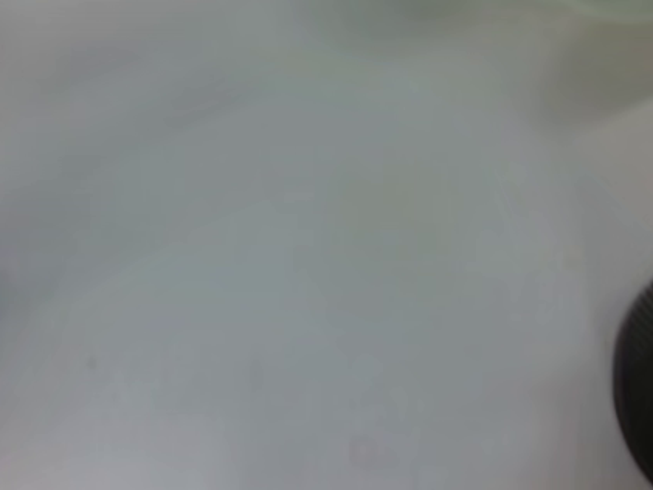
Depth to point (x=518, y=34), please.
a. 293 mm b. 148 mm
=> a.
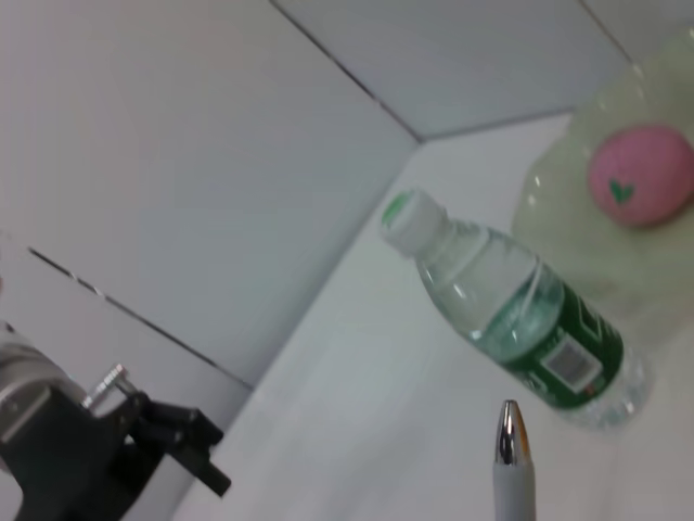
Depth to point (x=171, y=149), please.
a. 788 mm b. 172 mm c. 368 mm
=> a.
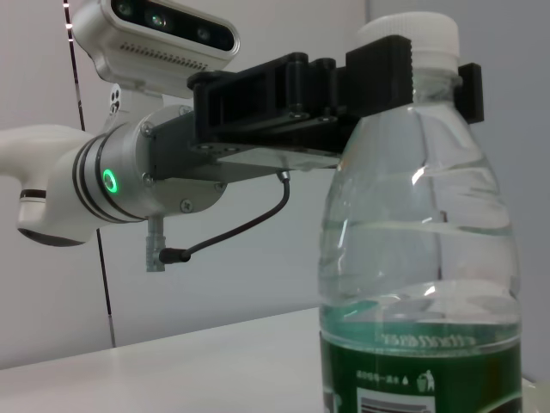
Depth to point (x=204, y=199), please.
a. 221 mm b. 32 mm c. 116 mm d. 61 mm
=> a.
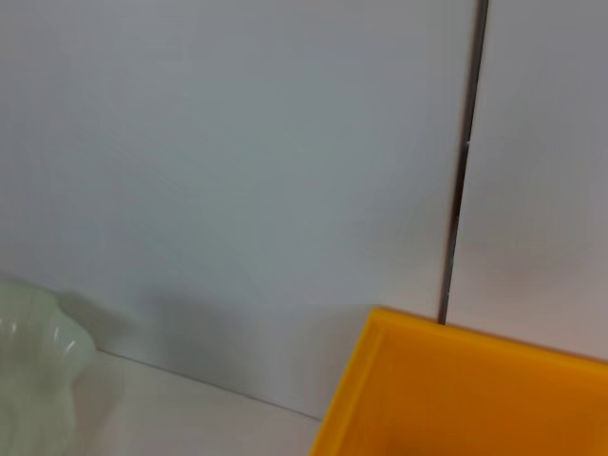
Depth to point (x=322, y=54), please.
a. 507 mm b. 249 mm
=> b.
